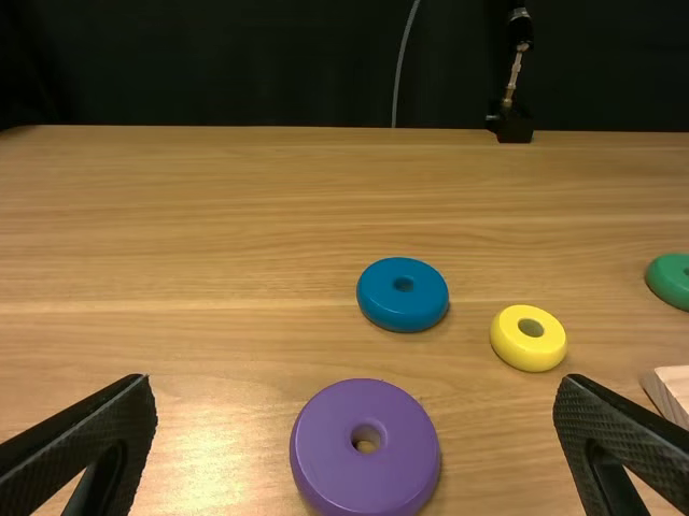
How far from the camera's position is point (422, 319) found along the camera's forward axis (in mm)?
287

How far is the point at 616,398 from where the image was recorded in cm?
7.2

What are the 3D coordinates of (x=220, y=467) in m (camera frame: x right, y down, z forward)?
(-0.067, 0.110, 0.218)

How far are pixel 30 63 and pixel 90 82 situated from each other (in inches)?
2.96

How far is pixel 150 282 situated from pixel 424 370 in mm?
217

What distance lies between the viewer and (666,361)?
28.2cm

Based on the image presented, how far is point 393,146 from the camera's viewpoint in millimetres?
549

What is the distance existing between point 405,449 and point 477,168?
15.08 inches

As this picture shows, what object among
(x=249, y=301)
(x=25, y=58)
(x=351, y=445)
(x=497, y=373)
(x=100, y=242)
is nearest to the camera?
(x=351, y=445)

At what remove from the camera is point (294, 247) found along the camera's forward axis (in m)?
0.369

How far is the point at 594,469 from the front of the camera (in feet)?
0.226

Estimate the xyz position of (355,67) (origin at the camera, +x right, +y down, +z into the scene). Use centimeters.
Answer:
(1.1, -27.1, 60.0)

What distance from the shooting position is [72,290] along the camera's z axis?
316mm

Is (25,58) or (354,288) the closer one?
(354,288)

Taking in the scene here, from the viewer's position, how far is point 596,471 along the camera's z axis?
0.068 m

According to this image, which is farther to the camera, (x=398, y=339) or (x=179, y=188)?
(x=179, y=188)

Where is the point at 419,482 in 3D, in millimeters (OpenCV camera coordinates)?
(33, 106, 196)

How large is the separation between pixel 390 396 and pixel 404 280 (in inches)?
4.05

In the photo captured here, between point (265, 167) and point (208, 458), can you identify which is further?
point (265, 167)

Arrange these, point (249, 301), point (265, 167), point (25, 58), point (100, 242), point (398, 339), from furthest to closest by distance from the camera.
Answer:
1. point (25, 58)
2. point (265, 167)
3. point (100, 242)
4. point (249, 301)
5. point (398, 339)

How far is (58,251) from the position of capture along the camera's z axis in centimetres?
35.2

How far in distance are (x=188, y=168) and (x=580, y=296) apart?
41.6 cm

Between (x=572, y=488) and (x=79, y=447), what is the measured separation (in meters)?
0.236
